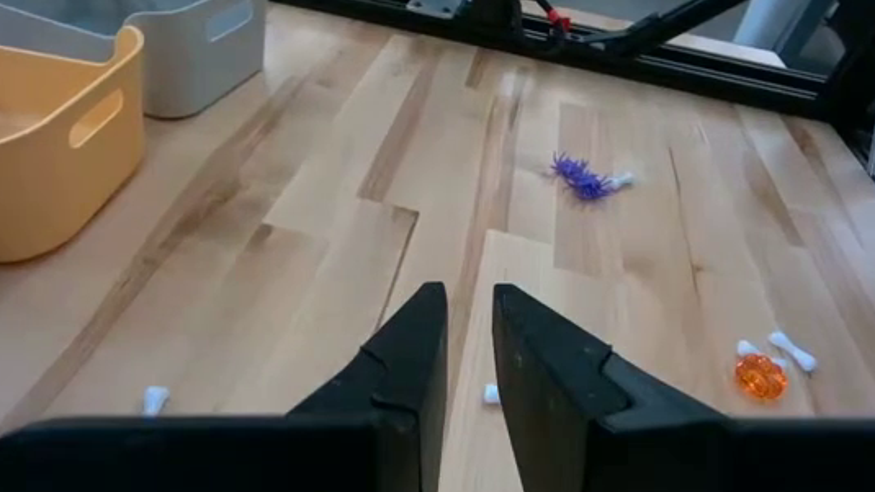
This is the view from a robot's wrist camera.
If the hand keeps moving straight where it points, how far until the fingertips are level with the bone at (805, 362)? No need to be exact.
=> 14 cm
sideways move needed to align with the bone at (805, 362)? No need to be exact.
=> right 20 cm
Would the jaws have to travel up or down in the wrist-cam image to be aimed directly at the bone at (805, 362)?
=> down
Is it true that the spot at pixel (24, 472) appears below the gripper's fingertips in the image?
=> yes
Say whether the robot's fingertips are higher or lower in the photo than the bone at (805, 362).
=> higher
